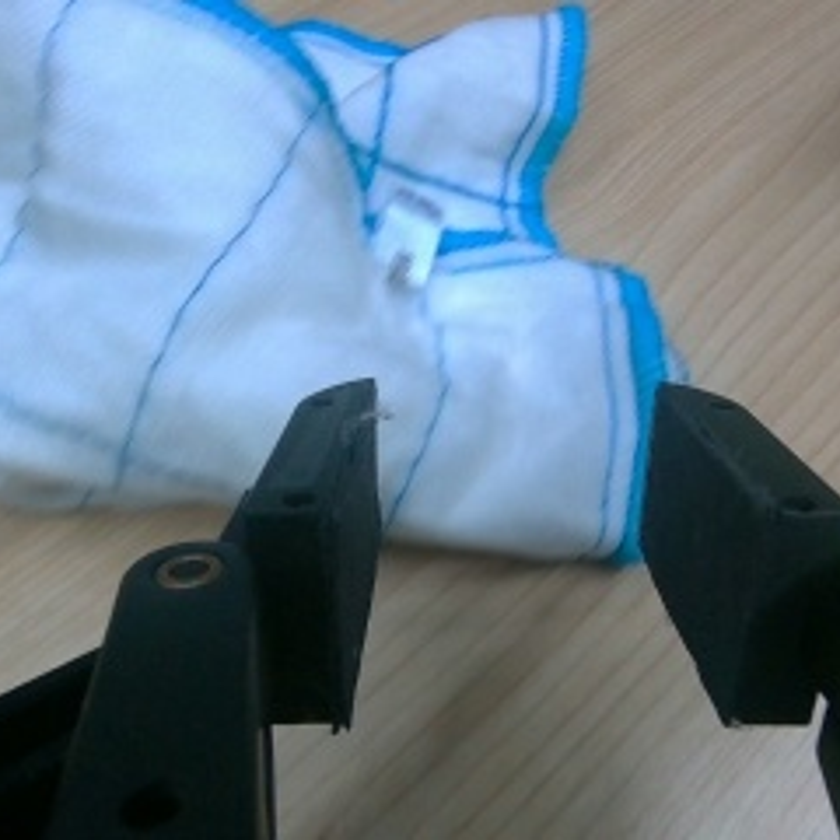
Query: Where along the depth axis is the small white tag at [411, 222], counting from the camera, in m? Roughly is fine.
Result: 0.17 meters.
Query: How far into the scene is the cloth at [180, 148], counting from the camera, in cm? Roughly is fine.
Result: 14 centimeters.
